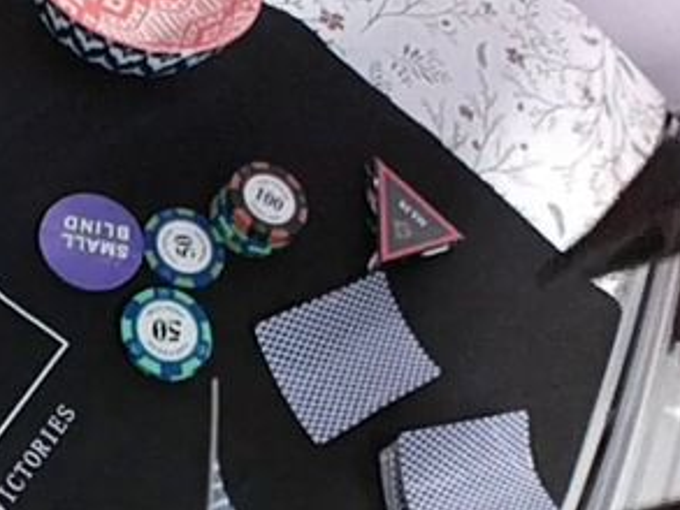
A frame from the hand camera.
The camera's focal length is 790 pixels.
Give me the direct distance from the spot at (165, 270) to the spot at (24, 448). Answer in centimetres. around 10.3 centimeters
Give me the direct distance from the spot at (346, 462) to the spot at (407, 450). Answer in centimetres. around 2.8 centimeters
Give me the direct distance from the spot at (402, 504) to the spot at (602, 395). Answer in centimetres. around 18.3 centimeters
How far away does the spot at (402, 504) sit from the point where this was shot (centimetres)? around 34.1 centimeters
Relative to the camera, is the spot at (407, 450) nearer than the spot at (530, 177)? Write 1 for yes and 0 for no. 1
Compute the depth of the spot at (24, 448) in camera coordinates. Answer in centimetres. around 27.9 centimeters
